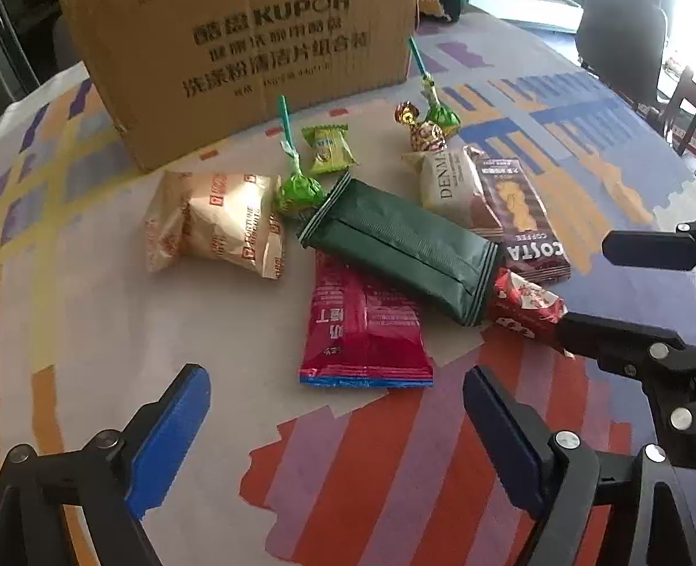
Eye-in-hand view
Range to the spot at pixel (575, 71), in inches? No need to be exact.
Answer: 12 inches
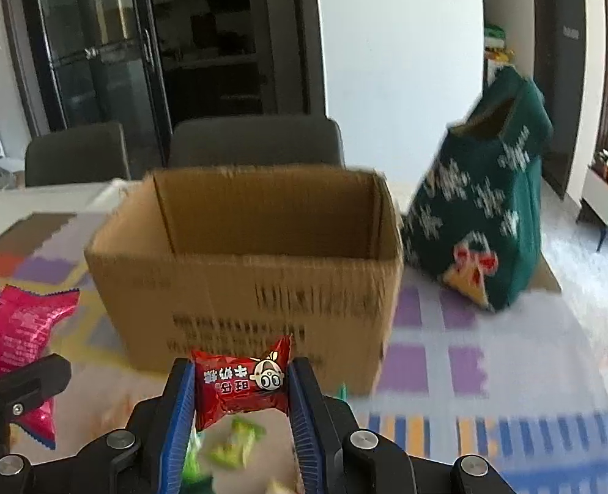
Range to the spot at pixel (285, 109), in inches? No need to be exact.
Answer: 62 inches
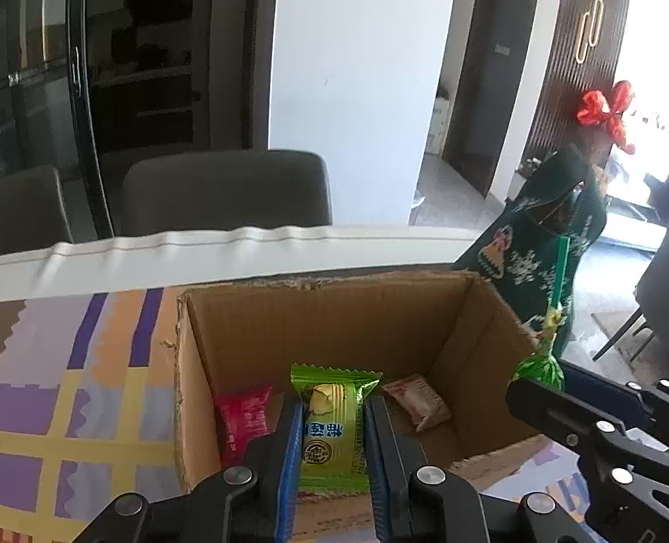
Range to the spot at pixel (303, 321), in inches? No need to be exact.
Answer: 10 inches
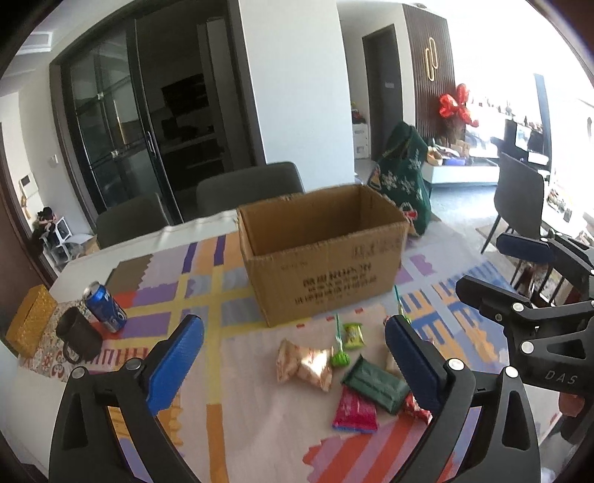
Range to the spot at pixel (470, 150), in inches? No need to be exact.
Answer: 79 inches
